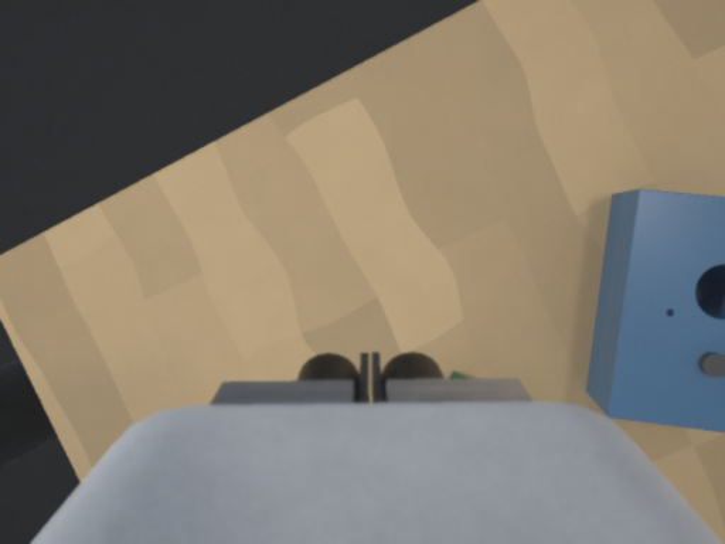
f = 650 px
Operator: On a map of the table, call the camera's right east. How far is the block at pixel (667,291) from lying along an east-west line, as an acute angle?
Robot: 84 deg
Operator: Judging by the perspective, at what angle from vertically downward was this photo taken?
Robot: 8 deg
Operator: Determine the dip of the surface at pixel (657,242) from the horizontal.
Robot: 0 deg
